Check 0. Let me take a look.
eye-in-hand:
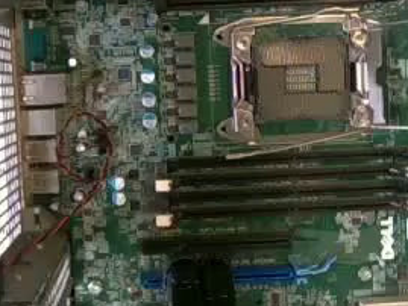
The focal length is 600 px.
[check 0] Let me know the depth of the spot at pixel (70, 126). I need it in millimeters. 354
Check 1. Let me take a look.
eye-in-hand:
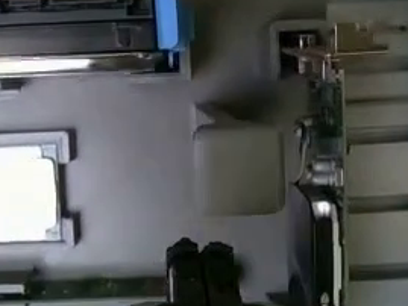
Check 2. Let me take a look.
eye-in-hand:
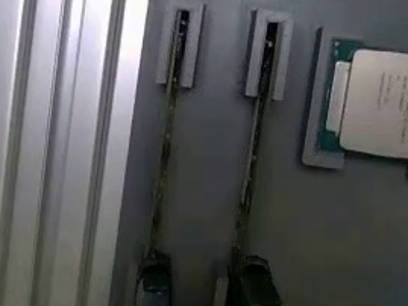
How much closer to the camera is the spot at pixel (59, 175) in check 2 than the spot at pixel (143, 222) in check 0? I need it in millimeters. 91
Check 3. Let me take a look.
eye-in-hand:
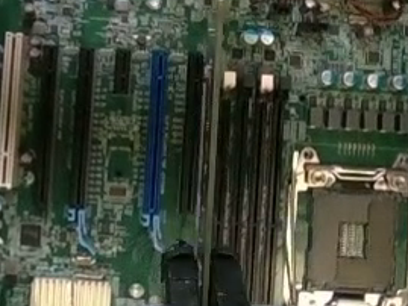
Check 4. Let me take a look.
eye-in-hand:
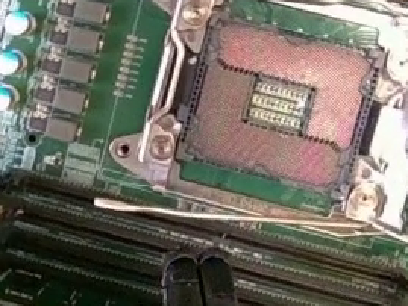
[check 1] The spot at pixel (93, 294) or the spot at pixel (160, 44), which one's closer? spot at pixel (160, 44)
